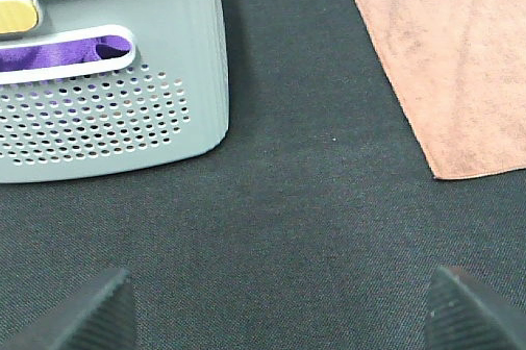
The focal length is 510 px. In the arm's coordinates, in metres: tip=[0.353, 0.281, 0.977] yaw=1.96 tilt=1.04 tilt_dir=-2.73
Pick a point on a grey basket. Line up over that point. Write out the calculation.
Grey basket: pixel (156, 79)
Going straight down, the gripper lands: below the image
Offset right in the image: about -0.095 m
Offset up in the image: about 0.248 m
Image right, in the arm's axes = (cos(yaw), sin(yaw)) = (cos(1.96), sin(1.96)) = (-0.379, 0.925)
Image up, in the arm's axes = (-sin(yaw), cos(yaw)) = (-0.925, -0.379)
Move = offset right * image right + offset up * image up = -0.095 * (-0.379, 0.925) + 0.248 * (-0.925, -0.379) = (-0.193, -0.182) m
Goal = tip + move = (0.353, 0.281) + (-0.193, -0.182) = (0.160, 0.099) m
Distance to move = sqrt((-0.193)^2 + (-0.182)^2) = 0.265 m
Lined up already (within 0.02 m)? 0.265 >= 0.02, so no
